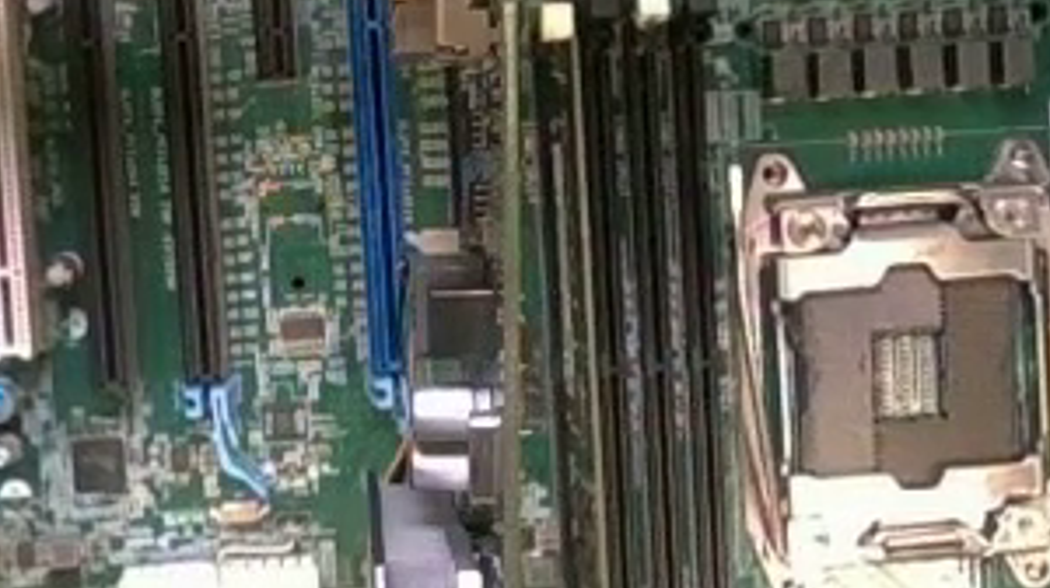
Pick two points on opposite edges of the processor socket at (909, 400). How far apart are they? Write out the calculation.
Actual size ≈ 8.3 cm
Edges: (903, 190), (914, 557)
Size in the image = sqrt((914 - 903)^2 + (557 - 190)^2) = 367 px
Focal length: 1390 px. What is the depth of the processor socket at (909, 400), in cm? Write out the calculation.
Distance = focal length * actual size / size in the image = 1390 * 8.3 / 367 = 31.4 cm
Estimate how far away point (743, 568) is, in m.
0.31
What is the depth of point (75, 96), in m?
0.30
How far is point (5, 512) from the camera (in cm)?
30.8
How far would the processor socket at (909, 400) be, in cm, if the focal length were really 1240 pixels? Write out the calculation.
Distance = focal length * actual size / size in the image = 1240 * 8.3 / 367 = 28.0 cm
